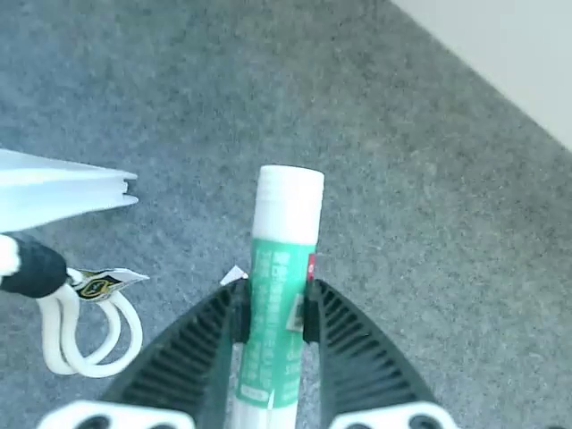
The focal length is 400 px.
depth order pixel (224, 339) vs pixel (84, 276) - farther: pixel (84, 276)
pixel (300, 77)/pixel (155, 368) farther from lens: pixel (300, 77)
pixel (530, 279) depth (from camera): 12.0 inches
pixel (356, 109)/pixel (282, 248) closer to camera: pixel (282, 248)
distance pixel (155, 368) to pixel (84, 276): 3.7 inches
